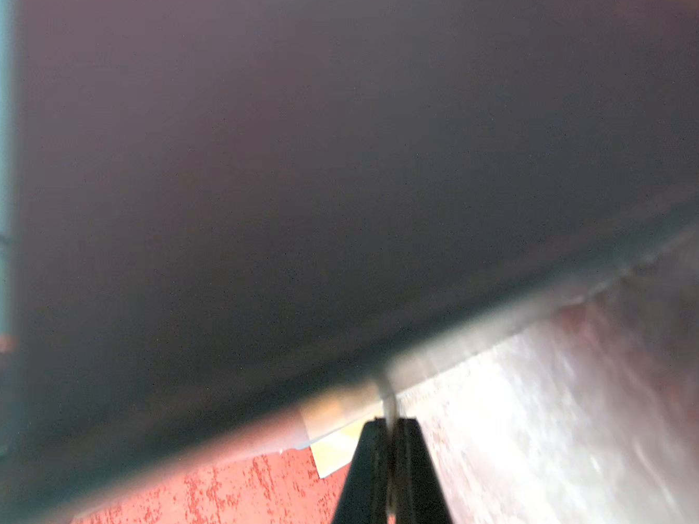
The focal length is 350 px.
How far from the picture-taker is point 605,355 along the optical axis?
0.069 meters

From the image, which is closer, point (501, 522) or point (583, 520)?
point (583, 520)

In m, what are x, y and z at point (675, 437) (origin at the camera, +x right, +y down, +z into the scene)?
(0.059, 0.030, 0.059)

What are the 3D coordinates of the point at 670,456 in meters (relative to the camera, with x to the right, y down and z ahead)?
(0.061, 0.034, 0.062)

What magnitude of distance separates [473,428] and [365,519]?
10.6 cm

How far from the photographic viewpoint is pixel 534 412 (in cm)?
10.3

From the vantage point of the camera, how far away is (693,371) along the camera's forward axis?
52 mm

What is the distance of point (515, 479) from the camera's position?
132 millimetres

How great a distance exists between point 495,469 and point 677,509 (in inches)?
3.50

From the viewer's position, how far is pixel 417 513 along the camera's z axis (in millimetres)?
67

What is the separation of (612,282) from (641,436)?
1.25 inches

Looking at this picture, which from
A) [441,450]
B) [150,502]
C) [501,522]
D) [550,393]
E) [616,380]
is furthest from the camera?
[150,502]

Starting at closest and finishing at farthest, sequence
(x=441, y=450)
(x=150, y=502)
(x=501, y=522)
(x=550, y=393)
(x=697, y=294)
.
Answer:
(x=697, y=294)
(x=550, y=393)
(x=501, y=522)
(x=441, y=450)
(x=150, y=502)

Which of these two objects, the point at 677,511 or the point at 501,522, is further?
the point at 501,522

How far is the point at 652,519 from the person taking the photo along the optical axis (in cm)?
7.1

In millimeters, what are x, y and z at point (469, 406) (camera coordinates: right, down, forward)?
(53, 58, 151)

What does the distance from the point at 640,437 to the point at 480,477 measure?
0.391 feet

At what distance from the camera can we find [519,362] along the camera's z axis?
101mm

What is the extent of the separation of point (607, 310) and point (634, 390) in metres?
0.016

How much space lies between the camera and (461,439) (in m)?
0.177

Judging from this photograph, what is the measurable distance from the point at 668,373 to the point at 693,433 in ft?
0.034

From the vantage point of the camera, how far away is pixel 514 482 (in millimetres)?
132
